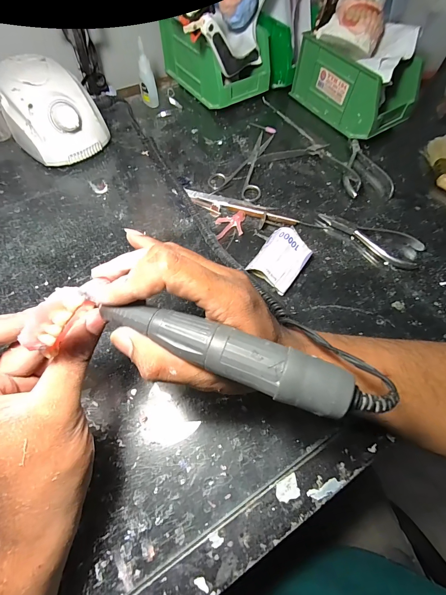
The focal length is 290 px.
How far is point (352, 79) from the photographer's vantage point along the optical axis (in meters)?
0.412

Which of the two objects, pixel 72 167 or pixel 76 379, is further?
pixel 72 167

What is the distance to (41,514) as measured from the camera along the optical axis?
15.8 cm

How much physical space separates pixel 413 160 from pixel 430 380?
0.390 metres

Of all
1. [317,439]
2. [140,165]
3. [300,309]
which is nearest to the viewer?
[317,439]

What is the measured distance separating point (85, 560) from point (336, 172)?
0.494 metres

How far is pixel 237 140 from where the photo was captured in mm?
446

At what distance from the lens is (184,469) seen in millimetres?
240

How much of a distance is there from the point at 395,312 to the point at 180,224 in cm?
26.6

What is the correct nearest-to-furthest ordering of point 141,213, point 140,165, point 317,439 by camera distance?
point 317,439
point 141,213
point 140,165

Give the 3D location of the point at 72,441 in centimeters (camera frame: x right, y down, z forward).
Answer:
(-8.6, 8.2, 16.7)

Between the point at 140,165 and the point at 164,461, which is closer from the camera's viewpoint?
the point at 164,461

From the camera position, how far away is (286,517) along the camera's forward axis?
8.97 inches

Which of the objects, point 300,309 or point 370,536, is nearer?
point 300,309

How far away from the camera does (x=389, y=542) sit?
384mm

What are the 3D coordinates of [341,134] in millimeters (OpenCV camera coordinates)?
(190, -261, 469)

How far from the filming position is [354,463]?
0.247 m

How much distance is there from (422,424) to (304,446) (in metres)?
0.092

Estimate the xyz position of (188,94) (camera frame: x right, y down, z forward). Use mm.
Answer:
(-60, -350, 505)

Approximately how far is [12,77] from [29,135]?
7.1cm

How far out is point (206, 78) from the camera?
0.448 meters

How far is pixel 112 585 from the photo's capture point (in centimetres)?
20.5

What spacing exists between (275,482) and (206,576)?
7.9 centimetres
